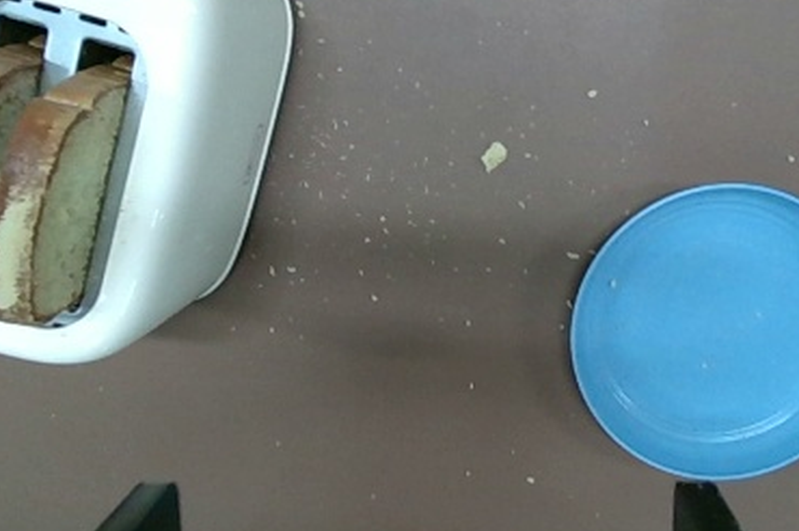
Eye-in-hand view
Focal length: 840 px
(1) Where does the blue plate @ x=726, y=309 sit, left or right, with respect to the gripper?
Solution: Easy: right.
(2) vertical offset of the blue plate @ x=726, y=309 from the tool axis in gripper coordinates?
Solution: The gripper should go 54 mm down.
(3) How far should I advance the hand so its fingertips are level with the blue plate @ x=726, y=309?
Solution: 385 mm more.
